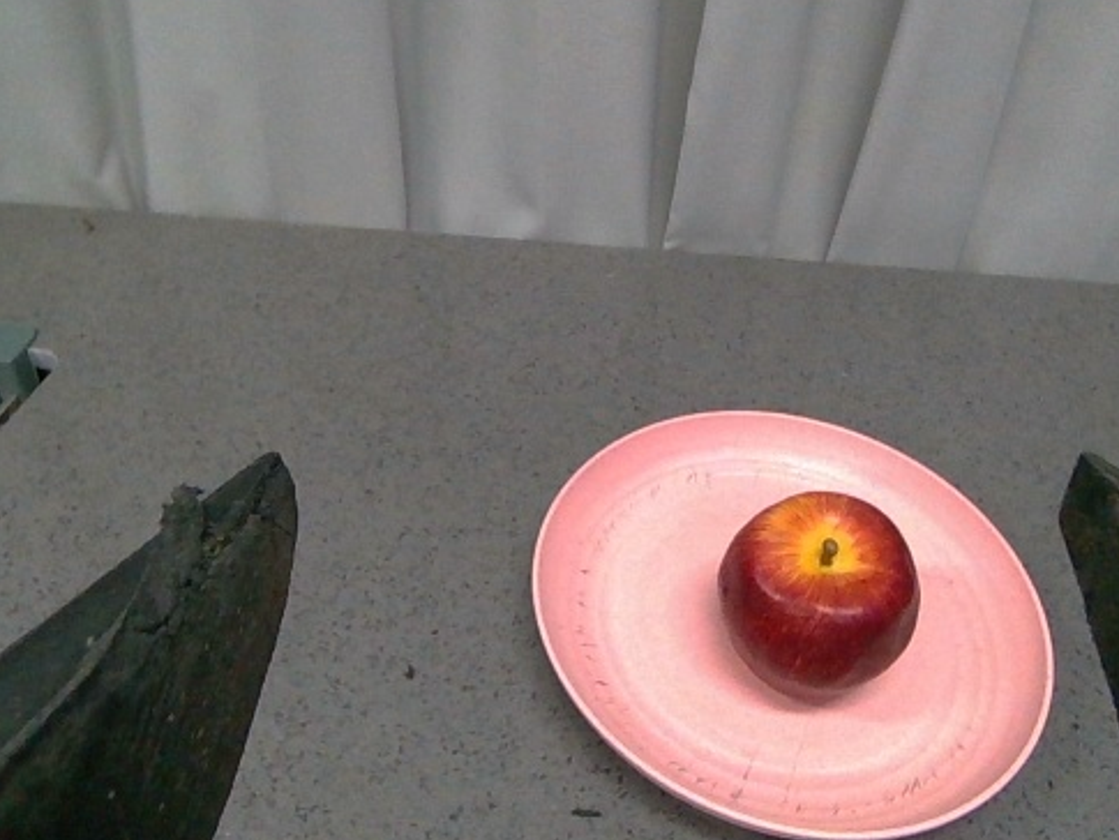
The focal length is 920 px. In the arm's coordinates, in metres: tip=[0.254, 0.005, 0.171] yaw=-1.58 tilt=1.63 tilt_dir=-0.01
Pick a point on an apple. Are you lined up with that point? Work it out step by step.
Apple: pixel (820, 580)
Going straight down, the gripper lands: below the picture
Error right in the picture ~ 0.086 m
Error up in the picture ~ 0.190 m
Picture right, in the arm's axes = (cos(yaw), sin(yaw)) = (cos(-1.58), sin(-1.58)) = (-0.009, -1.000)
Picture up, in the arm's axes = (-sin(yaw), cos(yaw)) = (1.000, -0.009)
Move = error right * picture right + error up * picture up = 0.086 * (-0.009, -1.000) + 0.190 * (1.000, -0.009) = (0.189, -0.088) m
Target = tip + move = (0.254, 0.005) + (0.189, -0.088) = (0.443, -0.083) m
Length of the move = sqrt(0.189**2 + (-0.088)**2) = 0.208 m
Lined up (within 0.02 m)? 0.208 >= 0.02, so no
